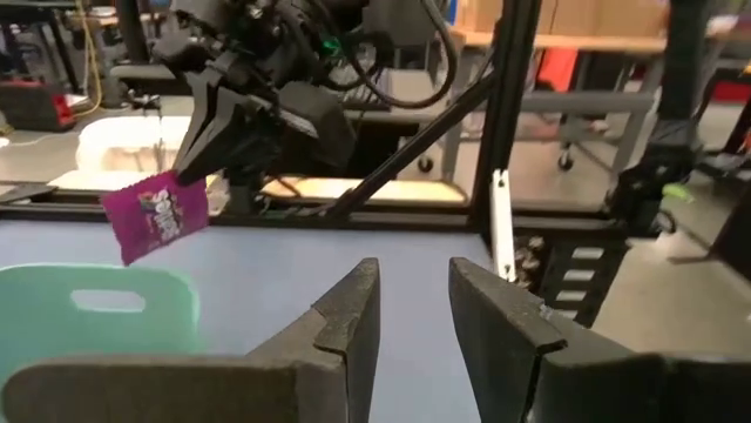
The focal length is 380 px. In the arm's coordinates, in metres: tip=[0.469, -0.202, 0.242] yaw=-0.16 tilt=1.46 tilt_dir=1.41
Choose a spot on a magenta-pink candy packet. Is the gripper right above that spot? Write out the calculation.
Magenta-pink candy packet: pixel (156, 217)
Where the gripper would land: below the image
Error right in the image ≈ -0.170 m
Error up in the image ≈ 0.156 m
Image right, in the arm's axes = (cos(yaw), sin(yaw)) = (cos(-0.16), sin(-0.16)) = (0.987, -0.159)
Image up, in the arm's axes = (-sin(yaw), cos(yaw)) = (0.159, 0.987)
Move = error right × image right + error up × image up = -0.170 × (0.987, -0.159) + 0.156 × (0.159, 0.987) = (-0.143, 0.181) m
Target = tip + move = (0.469, -0.202) + (-0.143, 0.181) = (0.326, -0.021) m
Length of the move = √((-0.143)² + 0.181²) = 0.231 m
Lined up (within 0.02 m)? 0.231 ≥ 0.02, so no
